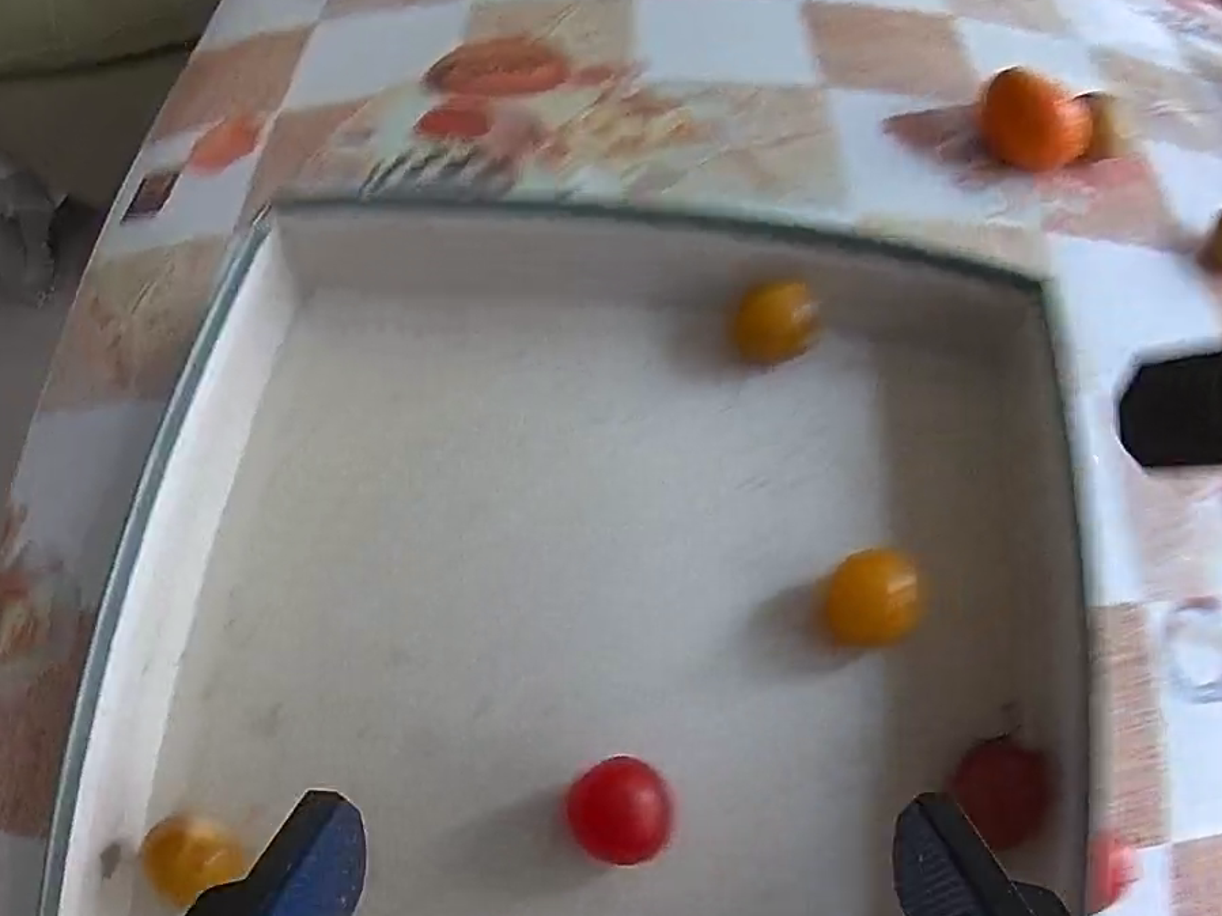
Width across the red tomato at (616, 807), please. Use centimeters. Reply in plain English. In reality, the red tomato at (616, 807) is 2.2cm wide.
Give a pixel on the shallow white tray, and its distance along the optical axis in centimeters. (1054, 465), 17.1cm
